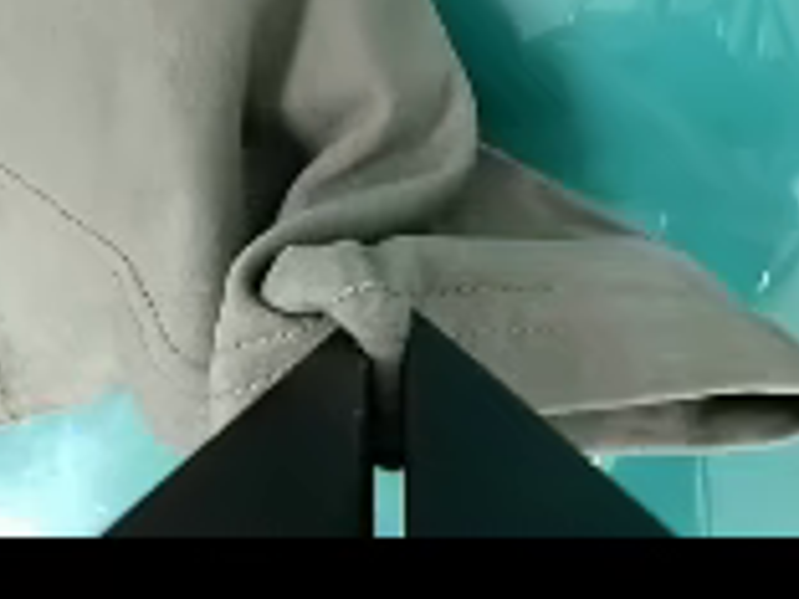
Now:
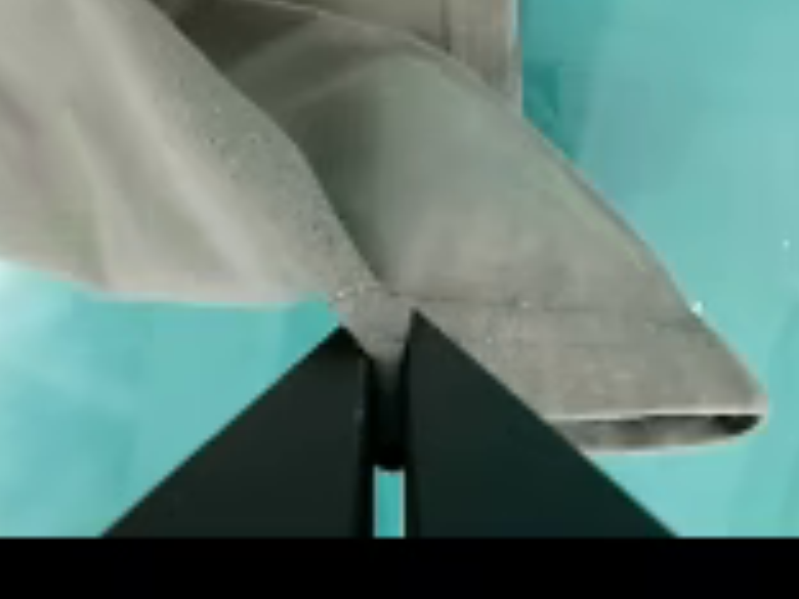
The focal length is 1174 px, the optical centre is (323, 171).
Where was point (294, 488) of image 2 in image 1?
on the gripper
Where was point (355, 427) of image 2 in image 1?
on the gripper
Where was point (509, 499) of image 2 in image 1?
on the gripper
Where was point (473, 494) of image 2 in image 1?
on the gripper
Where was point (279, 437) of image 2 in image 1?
on the gripper
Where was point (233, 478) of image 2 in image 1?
on the gripper
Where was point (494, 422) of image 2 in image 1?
on the gripper
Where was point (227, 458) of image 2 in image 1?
on the gripper
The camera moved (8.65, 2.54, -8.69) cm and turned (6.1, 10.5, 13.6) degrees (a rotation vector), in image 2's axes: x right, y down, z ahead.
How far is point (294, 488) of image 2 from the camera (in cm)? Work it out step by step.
In image 1: it moves with the camera, so can't triangulate
Depth ≈ 11.2 cm
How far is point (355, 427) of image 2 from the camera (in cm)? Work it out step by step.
In image 1: it moves with the camera, so can't triangulate
Depth ≈ 12.8 cm
